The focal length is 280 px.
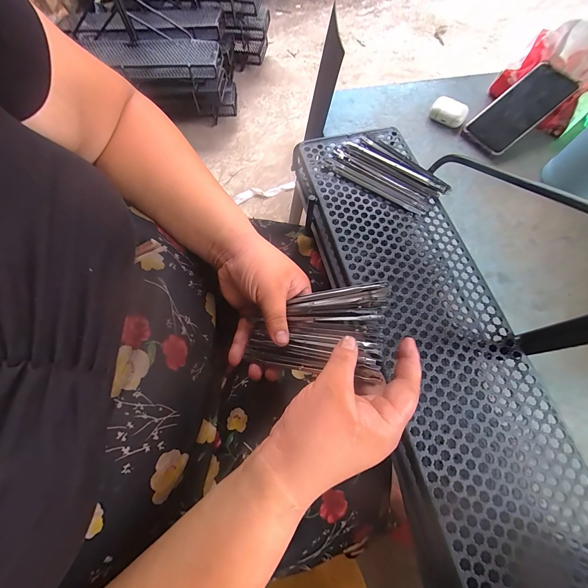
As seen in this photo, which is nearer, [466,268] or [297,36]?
[466,268]

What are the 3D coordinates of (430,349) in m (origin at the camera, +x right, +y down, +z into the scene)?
(0.133, 0.055, 0.272)

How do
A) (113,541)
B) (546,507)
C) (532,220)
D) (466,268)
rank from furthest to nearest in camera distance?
(532,220), (466,268), (546,507), (113,541)

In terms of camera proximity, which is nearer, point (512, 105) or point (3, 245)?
point (3, 245)

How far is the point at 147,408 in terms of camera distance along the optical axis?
0.228m

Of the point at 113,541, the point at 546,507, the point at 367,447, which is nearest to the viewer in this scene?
the point at 367,447

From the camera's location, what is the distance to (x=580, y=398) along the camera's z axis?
332mm

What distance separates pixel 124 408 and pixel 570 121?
72.7 centimetres

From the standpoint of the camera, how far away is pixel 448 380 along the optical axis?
0.261 metres

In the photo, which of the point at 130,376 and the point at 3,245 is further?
the point at 130,376

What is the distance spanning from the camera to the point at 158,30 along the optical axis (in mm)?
884

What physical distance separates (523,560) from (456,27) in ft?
5.992

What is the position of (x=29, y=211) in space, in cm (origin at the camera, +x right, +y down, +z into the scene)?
(-15.1, -4.7, 15.8)

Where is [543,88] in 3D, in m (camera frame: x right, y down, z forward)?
(0.413, -0.340, 0.459)

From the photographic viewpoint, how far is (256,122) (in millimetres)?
1083

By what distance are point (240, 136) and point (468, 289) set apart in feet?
3.454

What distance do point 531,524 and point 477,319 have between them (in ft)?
0.560

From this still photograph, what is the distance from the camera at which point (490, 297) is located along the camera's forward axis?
291 mm

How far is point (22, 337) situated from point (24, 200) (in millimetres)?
77

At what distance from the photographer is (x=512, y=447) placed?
24.0cm

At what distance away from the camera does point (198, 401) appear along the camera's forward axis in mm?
279

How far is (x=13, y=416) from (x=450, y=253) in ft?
1.220

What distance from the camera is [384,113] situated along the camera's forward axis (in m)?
0.483
